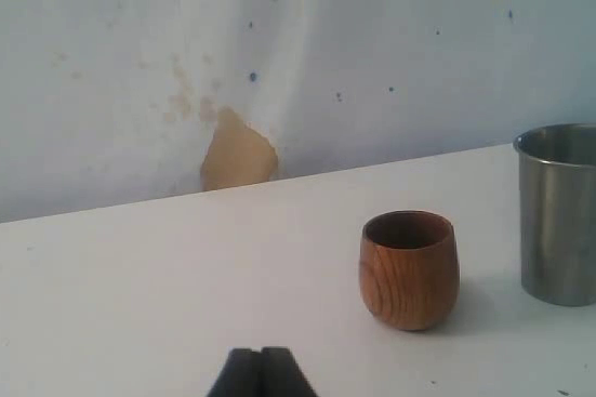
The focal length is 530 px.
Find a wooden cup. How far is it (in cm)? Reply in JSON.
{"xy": [409, 262], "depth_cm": 37.5}
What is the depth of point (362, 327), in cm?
42.8
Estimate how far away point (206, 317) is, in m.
0.470
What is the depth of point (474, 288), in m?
0.454
